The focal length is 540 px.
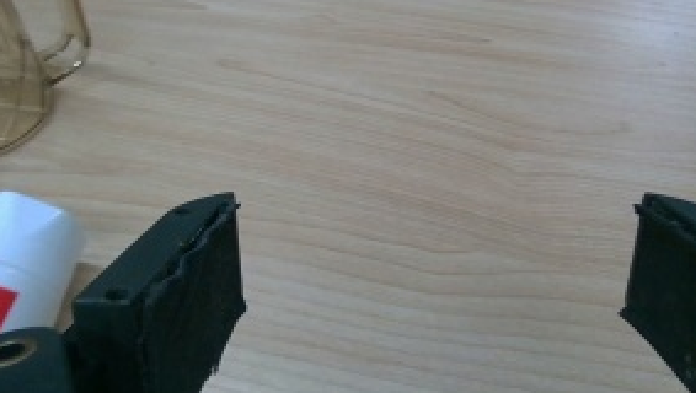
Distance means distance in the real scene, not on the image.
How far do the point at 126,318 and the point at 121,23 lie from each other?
30.7 centimetres

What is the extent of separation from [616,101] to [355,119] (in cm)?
13.2

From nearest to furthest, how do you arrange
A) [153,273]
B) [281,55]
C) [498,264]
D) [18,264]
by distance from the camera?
[153,273], [18,264], [498,264], [281,55]

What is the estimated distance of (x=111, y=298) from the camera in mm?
67

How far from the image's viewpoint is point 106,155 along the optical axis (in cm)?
24.8

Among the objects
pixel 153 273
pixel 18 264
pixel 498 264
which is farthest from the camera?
pixel 498 264

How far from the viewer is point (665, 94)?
10.33 inches

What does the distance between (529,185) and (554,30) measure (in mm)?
133

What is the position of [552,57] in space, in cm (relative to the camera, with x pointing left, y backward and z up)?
(-11.4, -28.8, 7.7)

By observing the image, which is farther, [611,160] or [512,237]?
[611,160]

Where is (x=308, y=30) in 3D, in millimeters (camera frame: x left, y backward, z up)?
(23, -315, 98)

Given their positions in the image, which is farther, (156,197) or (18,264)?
(156,197)

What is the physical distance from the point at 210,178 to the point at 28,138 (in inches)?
3.65

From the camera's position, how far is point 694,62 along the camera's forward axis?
280 mm

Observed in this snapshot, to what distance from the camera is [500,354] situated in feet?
0.569

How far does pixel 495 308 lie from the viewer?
185 mm

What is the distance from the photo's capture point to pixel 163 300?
7.0cm

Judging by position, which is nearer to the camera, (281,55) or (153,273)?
(153,273)

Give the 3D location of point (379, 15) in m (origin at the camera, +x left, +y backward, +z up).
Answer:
(-0.020, -0.324, 0.110)

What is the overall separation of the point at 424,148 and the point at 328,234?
6.4 cm

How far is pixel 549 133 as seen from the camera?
0.806 feet

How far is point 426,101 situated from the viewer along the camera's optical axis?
0.266 m

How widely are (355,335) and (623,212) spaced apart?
12.1cm
